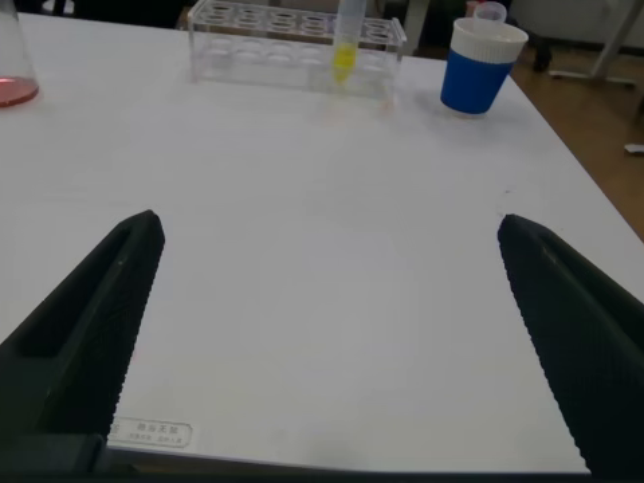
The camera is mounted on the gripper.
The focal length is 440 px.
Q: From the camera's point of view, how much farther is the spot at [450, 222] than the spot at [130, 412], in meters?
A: Something like 0.151m.
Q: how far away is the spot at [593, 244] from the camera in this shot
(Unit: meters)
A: It's about 0.368m away.
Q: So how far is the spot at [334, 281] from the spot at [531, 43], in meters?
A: Close to 3.168m.
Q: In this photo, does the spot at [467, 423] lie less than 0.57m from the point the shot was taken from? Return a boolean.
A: true
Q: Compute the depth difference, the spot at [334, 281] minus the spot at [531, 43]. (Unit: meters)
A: Close to -2.563m.
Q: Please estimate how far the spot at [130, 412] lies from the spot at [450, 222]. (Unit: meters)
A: They're about 0.274m apart.
